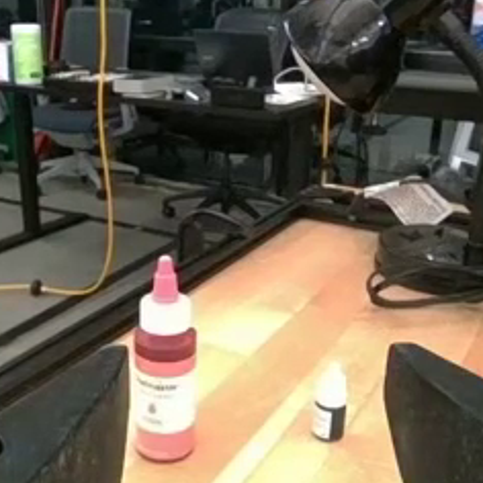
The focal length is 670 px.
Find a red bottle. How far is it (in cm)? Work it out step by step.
Position in the image: (164, 367)
Opposite edges: (163, 256), (163, 461)
Apparent span = 461 - 256 = 205 px
True span ≈ 11.8 cm
Depth = focal length · true span / apparent span = 670 · 11.8 / 205 = 38.6 cm
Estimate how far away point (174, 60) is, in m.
3.428
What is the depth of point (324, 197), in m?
0.848
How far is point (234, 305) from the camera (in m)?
0.586
